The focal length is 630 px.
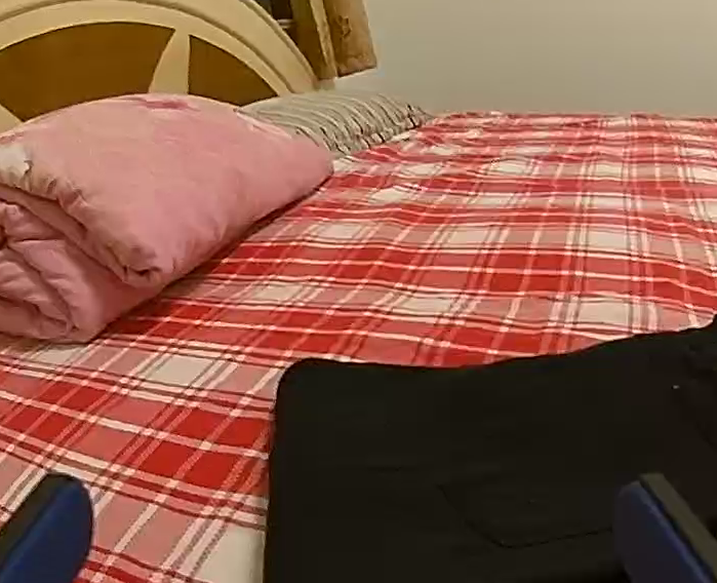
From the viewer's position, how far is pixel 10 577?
0.077 metres

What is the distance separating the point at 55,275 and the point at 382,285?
331 mm

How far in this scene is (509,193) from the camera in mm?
892

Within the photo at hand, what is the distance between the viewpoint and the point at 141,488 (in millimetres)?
386

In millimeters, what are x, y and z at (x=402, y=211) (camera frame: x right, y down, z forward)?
(60, -107, 845)

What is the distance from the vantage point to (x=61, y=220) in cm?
57.5

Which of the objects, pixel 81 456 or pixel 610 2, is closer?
pixel 81 456

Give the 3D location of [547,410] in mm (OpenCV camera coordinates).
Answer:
(112, 70, 355)

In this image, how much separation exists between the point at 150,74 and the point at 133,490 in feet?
3.595

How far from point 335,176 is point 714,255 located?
2.140ft

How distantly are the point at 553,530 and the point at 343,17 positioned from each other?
1.868 m

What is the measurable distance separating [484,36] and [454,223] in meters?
1.463

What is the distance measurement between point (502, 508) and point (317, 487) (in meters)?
0.098

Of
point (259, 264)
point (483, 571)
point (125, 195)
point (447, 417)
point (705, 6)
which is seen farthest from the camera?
point (705, 6)

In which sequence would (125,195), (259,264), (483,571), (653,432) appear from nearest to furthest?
(483,571) → (653,432) → (125,195) → (259,264)

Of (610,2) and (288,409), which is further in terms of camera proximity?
(610,2)

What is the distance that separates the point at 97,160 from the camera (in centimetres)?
60.3

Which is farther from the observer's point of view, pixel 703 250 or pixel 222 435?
pixel 703 250

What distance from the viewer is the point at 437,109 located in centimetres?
206.6

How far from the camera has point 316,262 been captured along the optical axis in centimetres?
72.2

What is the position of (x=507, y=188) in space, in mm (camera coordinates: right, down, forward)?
(222, -154, 914)

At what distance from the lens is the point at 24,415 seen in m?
0.480

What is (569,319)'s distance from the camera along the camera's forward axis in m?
0.522
